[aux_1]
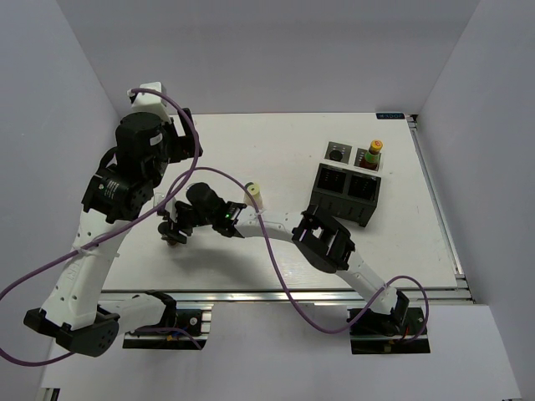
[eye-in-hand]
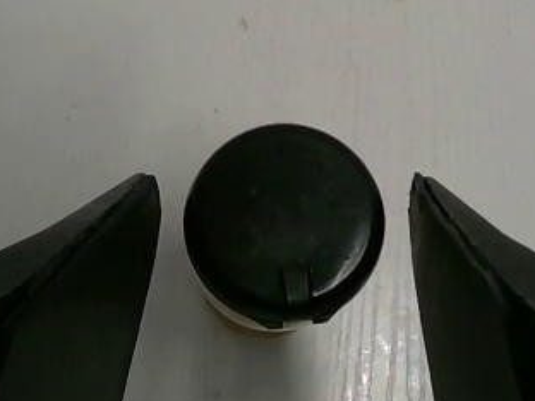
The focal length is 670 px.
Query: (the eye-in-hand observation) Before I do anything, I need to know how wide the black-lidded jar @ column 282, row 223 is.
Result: ~40 mm
